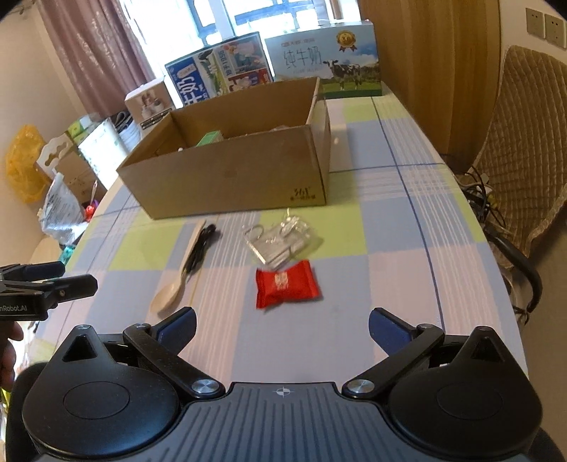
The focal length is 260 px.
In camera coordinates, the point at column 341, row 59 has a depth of 52.0 cm.
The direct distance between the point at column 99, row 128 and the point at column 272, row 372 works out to 150.7 cm.
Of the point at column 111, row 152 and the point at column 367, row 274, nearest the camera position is the point at column 367, row 274.
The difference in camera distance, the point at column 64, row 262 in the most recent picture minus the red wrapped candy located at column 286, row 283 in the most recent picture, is 41.8 cm.
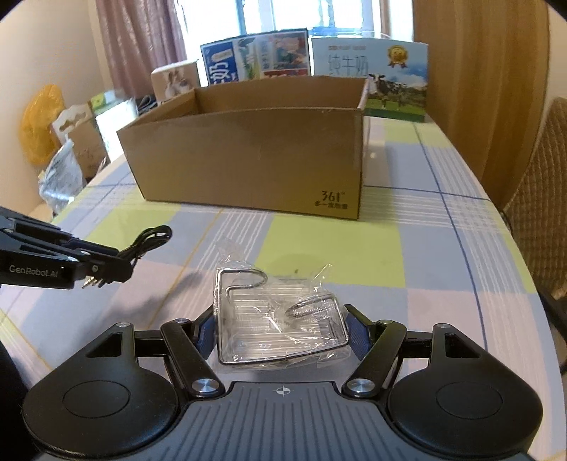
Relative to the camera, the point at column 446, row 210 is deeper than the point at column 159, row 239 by 7.7 cm.
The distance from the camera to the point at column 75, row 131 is 92.2 cm.
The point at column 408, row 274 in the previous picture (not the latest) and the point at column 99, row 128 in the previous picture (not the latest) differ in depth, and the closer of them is the point at column 408, row 274 in the previous picture (not the latest).
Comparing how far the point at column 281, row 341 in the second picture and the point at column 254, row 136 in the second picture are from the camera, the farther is the point at column 254, row 136 in the second picture.
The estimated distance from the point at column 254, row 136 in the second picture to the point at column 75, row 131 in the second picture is 127.5 cm.
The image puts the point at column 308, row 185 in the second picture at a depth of 28.3 cm.
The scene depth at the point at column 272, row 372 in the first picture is 24.6 cm.
